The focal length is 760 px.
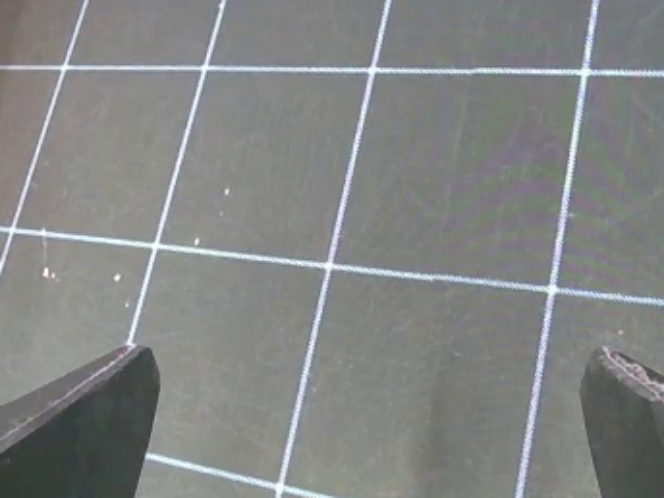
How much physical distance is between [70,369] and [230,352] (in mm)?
98

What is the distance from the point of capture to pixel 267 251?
0.39m

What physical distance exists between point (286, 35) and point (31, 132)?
0.17 meters

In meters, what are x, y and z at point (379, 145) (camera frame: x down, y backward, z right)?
(-0.052, -0.386, 0.024)

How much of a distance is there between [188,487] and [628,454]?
28.3 cm

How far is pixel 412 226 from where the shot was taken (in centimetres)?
36.5

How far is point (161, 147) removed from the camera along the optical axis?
43.8cm

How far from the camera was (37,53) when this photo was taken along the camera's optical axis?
1.641ft

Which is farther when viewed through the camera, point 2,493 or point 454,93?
point 454,93

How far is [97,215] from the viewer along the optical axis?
440 mm

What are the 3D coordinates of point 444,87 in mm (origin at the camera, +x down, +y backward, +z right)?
(-81, -382, 57)

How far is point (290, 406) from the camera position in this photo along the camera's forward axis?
359 mm

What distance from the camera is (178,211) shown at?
419 mm

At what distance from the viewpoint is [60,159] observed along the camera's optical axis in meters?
0.46

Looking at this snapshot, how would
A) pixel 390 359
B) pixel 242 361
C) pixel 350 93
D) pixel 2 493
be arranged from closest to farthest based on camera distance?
pixel 2 493 → pixel 390 359 → pixel 242 361 → pixel 350 93

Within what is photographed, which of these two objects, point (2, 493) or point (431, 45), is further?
point (431, 45)

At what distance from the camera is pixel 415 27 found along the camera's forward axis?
39.9cm

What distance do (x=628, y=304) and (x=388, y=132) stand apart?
0.15m

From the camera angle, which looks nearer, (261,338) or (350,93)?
(261,338)

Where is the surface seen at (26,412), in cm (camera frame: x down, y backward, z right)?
(2.2, -10.5, -4.2)

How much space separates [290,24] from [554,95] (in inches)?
6.19

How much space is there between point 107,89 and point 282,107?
0.12 metres

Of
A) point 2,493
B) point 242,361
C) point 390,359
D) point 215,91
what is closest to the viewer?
point 2,493
